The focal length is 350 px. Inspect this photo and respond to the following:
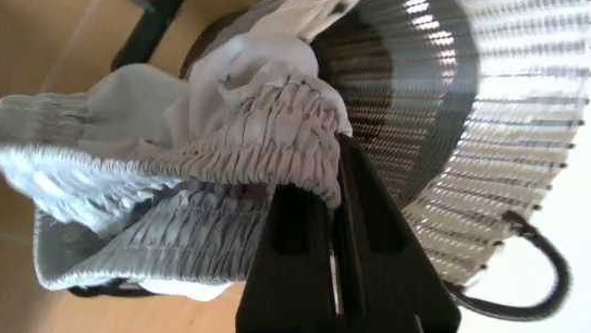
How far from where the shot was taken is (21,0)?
446 millimetres

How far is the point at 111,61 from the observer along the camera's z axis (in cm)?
52.3

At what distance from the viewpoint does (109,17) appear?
50.2 centimetres

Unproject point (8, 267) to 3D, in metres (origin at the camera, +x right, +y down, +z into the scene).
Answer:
(-0.427, 0.150, 0.527)

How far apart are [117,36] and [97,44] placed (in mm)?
29

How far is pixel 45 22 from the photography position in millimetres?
465

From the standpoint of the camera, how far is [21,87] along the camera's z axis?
474mm

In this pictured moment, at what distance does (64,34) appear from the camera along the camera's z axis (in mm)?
480

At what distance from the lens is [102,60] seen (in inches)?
20.20

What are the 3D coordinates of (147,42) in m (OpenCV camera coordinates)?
(-0.223, -0.187, 0.530)

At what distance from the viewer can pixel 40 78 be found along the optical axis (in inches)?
18.96

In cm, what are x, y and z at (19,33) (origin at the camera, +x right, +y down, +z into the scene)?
(-36.0, -17.4, 45.5)

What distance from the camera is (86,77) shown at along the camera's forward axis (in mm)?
510
